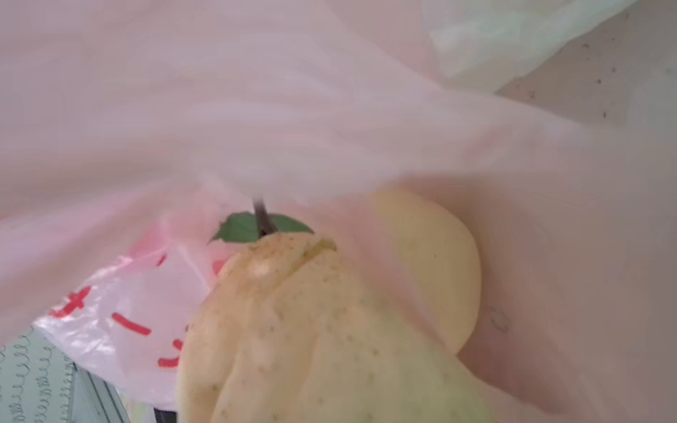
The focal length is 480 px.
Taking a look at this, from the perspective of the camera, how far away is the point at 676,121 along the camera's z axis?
0.453ft

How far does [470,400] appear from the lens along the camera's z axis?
0.257 feet

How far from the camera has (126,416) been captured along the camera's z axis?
500mm

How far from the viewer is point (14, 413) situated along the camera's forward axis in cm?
61.2
